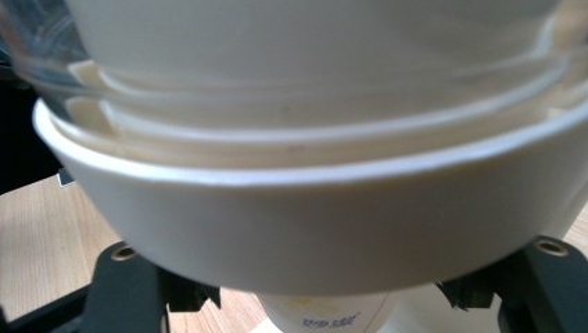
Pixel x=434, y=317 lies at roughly 199mm from the camera.
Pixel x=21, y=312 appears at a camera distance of 228mm.
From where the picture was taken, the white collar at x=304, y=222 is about 55mm away.
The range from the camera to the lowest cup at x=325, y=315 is 82mm.
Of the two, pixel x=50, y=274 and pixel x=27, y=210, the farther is pixel x=27, y=210.
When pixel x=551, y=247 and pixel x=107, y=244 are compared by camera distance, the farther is pixel x=107, y=244.
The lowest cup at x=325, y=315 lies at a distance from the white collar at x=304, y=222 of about 41mm.
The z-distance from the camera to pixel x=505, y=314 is 71mm.
